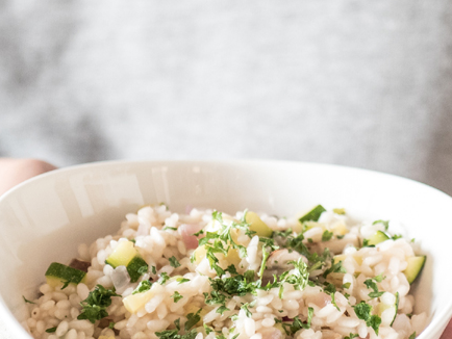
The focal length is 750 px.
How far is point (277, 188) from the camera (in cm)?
34.9
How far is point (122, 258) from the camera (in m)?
0.287
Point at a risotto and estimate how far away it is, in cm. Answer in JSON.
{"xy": [229, 305], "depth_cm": 27.6}
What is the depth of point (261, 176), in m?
0.347
